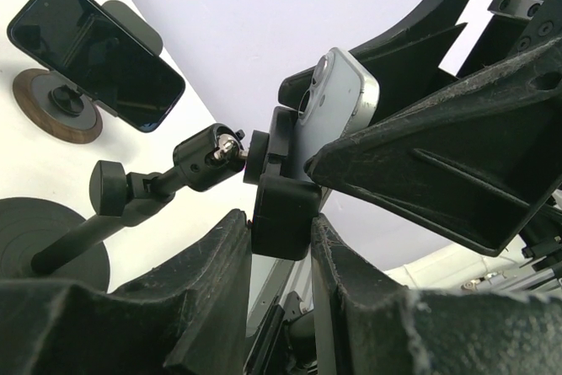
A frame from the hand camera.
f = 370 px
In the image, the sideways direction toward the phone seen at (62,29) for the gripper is left.
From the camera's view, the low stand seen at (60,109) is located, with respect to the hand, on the left.
